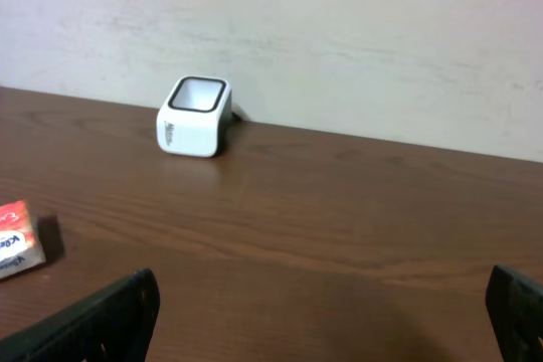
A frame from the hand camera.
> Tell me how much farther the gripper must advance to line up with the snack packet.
Approx. 14 cm
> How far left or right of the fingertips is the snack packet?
25 cm to the left
